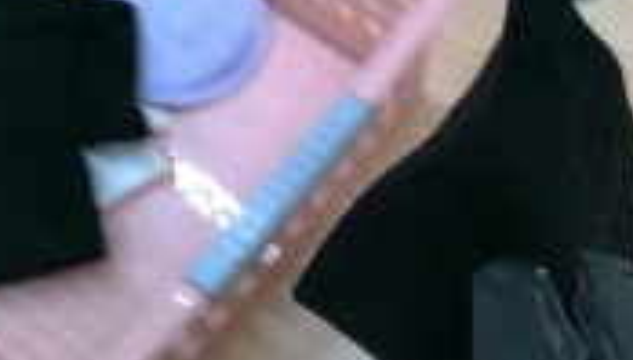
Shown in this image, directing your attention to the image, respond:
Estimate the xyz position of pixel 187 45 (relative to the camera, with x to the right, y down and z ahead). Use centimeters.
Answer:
(-5.3, -5.7, 36.8)

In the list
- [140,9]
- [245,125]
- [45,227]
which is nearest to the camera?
[45,227]

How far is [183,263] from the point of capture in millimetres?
332

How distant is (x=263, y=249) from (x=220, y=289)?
21 millimetres

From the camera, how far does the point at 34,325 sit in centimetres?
32.8

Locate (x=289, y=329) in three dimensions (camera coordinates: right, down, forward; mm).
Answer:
(-10, 59, 317)

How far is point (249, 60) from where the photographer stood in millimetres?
362

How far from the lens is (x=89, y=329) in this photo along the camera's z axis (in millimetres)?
325

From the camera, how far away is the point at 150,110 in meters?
0.361

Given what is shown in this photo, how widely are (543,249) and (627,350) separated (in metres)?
0.039

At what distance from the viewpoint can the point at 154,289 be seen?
329 mm

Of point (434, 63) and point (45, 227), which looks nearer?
point (45, 227)

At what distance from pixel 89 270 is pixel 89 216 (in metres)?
0.025

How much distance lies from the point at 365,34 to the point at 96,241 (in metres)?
0.138

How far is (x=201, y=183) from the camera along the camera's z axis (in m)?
0.346

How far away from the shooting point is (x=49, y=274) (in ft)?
1.072

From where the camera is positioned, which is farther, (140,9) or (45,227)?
(140,9)

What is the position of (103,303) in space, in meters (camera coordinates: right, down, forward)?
(-0.081, 0.049, 0.329)

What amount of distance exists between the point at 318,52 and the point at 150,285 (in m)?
0.125

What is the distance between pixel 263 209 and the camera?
25.0cm

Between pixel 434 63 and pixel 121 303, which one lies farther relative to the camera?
pixel 434 63

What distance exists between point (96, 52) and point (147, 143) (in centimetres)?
4.6

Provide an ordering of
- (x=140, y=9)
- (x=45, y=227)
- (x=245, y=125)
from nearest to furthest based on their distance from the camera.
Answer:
(x=45, y=227)
(x=245, y=125)
(x=140, y=9)
